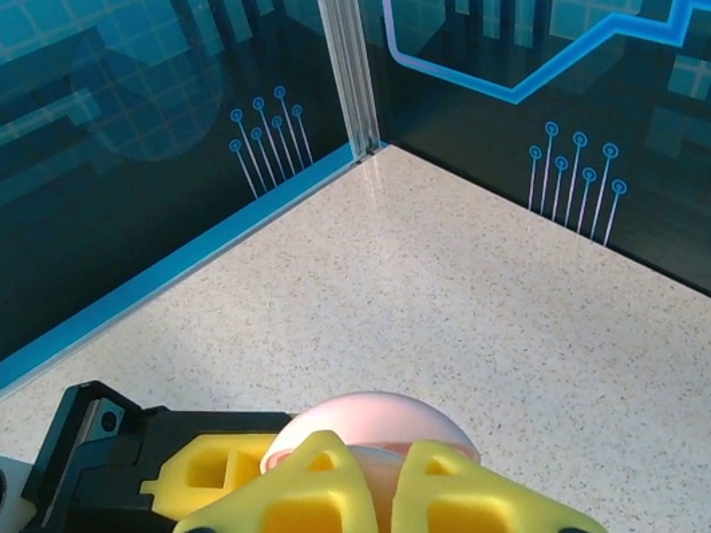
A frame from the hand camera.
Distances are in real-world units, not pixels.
point x=300, y=93 / point x=638, y=239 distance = 50.5 centimeters
point x=184, y=264 vs point x=557, y=39 nearer camera = point x=557, y=39
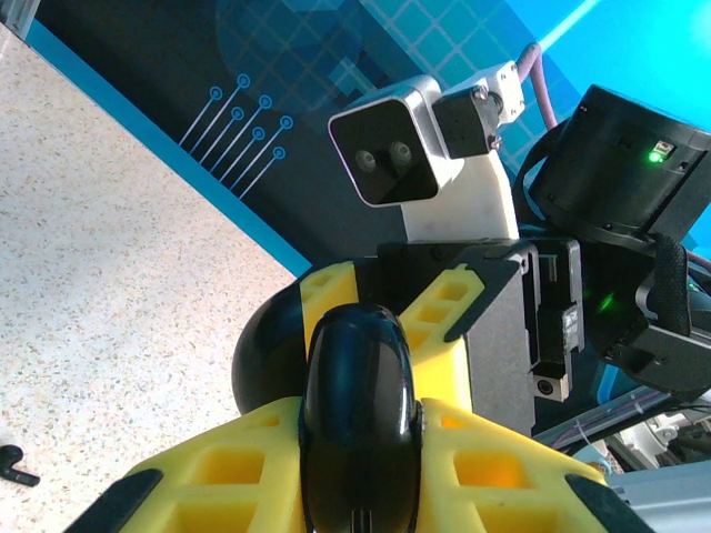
point x=676, y=265 / point x=483, y=49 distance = 38.1 centimeters
point x=676, y=265 vs point x=143, y=458 nearer camera = point x=676, y=265
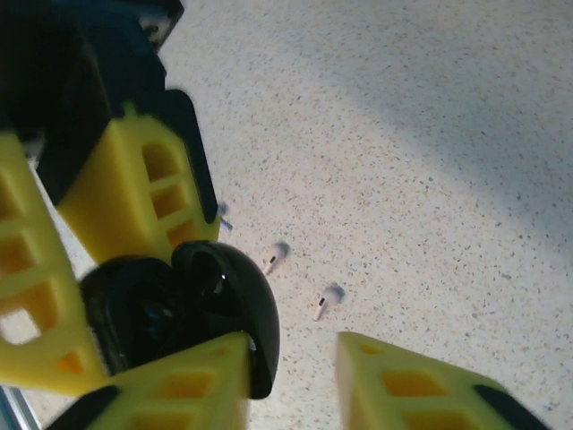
point x=431, y=238 / point x=316, y=56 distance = 24.6 centimeters
point x=308, y=161 vs point x=273, y=32 nearer camera = point x=308, y=161
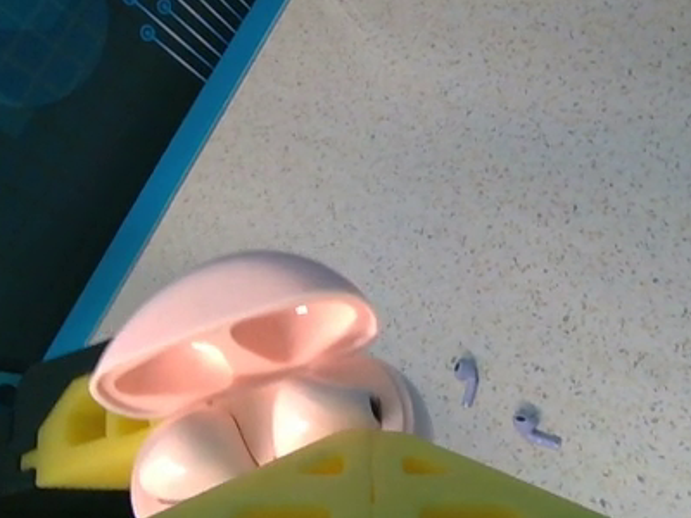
point x=669, y=451 / point x=322, y=106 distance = 44.5 centimeters
point x=30, y=228 vs point x=448, y=157 nearer camera = point x=448, y=157
